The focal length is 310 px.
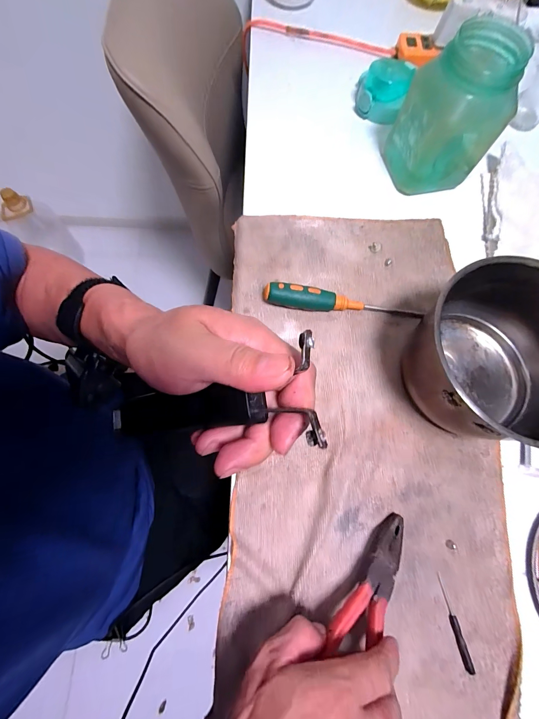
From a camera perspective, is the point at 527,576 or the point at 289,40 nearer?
the point at 527,576

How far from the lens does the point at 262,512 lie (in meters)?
0.322

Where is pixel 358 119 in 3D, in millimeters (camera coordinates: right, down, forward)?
(146, -396, 520)

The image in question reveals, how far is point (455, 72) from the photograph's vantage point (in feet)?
1.142

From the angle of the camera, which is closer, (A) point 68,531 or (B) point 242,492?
(A) point 68,531

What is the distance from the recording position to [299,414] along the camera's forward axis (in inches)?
6.48

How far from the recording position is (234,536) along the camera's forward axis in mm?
308

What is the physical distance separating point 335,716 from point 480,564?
0.694ft

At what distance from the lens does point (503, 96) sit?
349mm

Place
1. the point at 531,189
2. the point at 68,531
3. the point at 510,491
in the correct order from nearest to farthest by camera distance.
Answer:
the point at 68,531 → the point at 510,491 → the point at 531,189

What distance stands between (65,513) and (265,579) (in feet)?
0.640

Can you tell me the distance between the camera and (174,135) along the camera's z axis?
0.445 metres

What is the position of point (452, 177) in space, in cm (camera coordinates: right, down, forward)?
(25.8, -25.7, 44.8)

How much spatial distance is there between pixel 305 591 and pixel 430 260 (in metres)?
0.423

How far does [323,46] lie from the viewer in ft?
1.744

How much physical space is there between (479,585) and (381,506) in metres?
0.117

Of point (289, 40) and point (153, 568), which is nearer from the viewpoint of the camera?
point (153, 568)

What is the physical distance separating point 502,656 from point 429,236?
0.475 meters

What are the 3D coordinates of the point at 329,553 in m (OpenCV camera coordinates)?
(0.061, 0.198, 0.314)

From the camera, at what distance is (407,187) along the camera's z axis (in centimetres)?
45.6

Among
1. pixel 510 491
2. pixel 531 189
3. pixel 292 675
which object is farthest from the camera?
pixel 531 189

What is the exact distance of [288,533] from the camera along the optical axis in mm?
321

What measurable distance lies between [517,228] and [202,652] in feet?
3.856
